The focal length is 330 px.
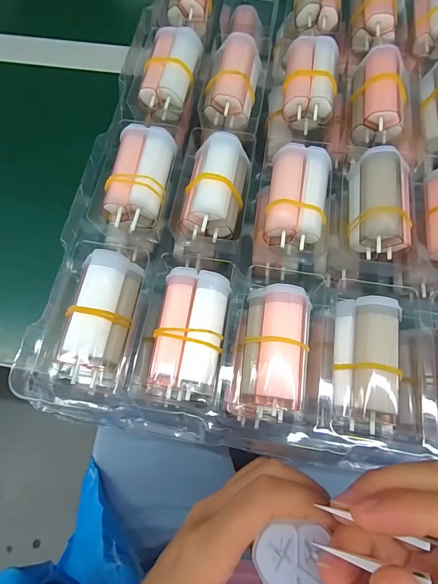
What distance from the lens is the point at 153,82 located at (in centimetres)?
23.6

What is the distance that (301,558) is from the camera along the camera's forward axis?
144mm

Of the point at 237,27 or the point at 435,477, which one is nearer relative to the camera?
the point at 435,477

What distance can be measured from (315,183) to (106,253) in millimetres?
135

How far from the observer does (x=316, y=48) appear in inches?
9.62

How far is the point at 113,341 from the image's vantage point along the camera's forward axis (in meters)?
0.185

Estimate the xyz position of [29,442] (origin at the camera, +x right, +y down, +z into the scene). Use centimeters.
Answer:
(-48.9, 38.8, 85.0)

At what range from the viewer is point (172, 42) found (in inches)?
9.82

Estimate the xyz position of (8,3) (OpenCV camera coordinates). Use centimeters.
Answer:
(-24.5, -33.6, 38.5)

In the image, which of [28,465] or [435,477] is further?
[28,465]

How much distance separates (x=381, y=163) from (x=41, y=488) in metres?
0.987

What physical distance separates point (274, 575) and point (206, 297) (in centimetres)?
12.9

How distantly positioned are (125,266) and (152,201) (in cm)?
4.5

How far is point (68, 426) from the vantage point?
87.1 cm

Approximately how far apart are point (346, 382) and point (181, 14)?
316 millimetres

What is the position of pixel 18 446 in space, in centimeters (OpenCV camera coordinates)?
(-51.3, 39.5, 84.4)

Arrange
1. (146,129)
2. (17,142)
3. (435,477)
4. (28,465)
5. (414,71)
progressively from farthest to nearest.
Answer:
1. (17,142)
2. (28,465)
3. (414,71)
4. (146,129)
5. (435,477)

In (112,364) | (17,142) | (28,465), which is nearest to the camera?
(112,364)

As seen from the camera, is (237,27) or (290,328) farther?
(237,27)

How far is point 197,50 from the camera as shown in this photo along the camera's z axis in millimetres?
256

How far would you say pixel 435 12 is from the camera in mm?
265

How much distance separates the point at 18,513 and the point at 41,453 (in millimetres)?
130

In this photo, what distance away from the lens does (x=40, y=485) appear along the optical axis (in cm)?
81.3
